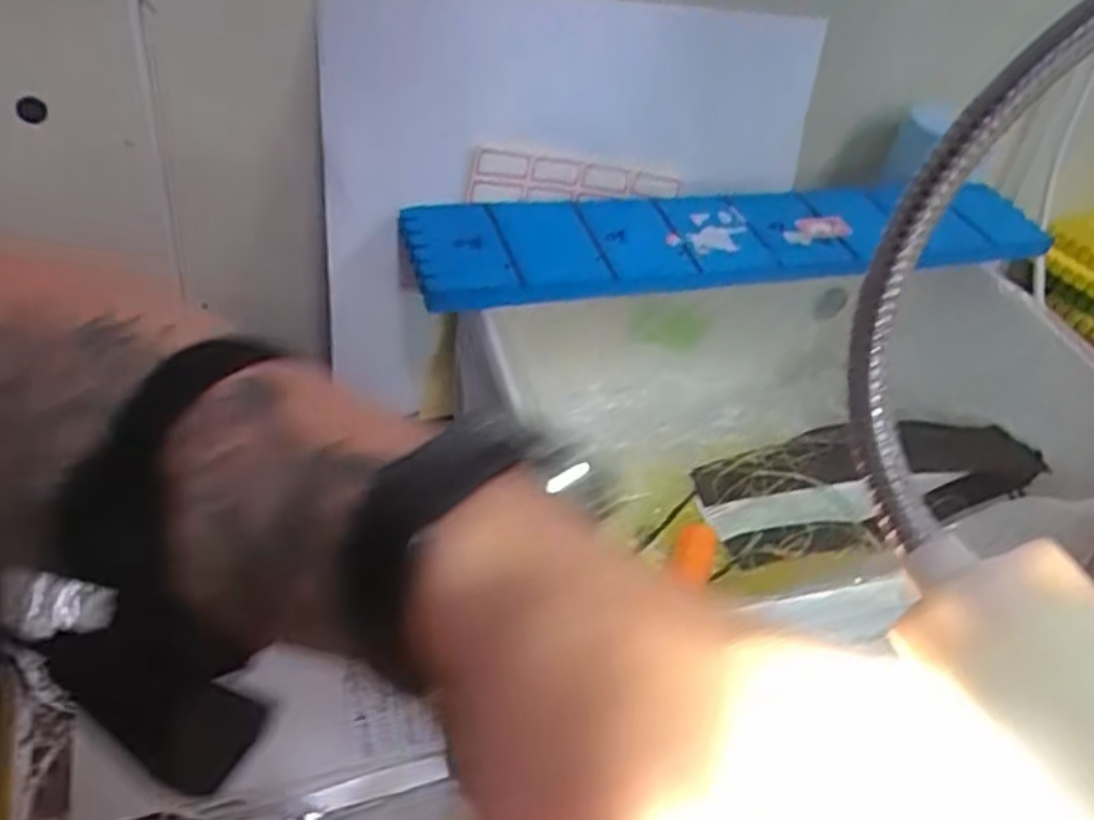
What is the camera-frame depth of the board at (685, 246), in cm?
44.3
